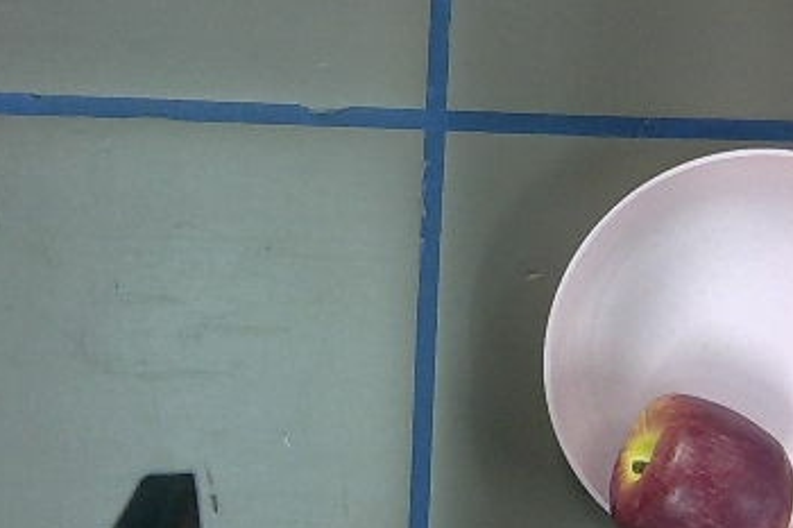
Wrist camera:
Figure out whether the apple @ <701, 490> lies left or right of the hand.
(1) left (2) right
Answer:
(2) right
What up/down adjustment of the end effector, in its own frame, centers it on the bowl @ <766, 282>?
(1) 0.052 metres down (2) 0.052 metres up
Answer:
(1) 0.052 metres down
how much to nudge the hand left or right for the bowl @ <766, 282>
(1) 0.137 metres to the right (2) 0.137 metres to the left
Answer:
(1) 0.137 metres to the right
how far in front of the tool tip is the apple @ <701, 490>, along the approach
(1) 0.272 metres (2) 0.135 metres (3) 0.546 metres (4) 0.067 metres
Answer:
(1) 0.272 metres
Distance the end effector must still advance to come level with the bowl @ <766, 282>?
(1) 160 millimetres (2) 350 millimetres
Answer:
(2) 350 millimetres
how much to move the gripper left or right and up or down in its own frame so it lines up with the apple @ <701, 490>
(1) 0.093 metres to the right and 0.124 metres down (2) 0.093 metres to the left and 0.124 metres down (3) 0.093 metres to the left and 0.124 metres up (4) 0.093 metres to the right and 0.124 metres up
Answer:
(1) 0.093 metres to the right and 0.124 metres down
